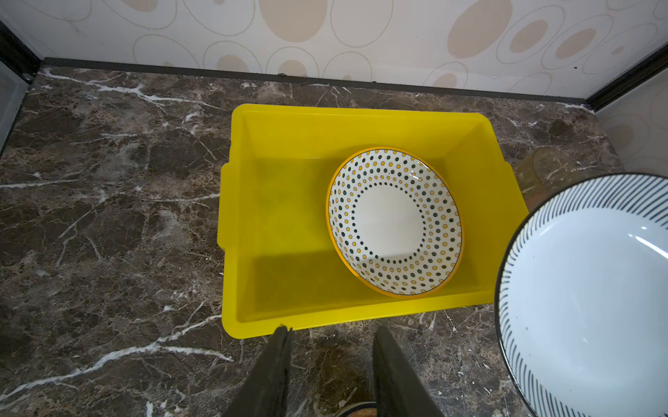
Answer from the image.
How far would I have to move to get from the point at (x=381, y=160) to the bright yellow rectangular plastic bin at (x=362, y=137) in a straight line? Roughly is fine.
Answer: 5 cm
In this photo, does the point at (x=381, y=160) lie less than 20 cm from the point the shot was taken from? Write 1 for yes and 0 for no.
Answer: 0
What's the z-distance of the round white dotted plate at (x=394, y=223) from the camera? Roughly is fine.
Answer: That's 35 cm.
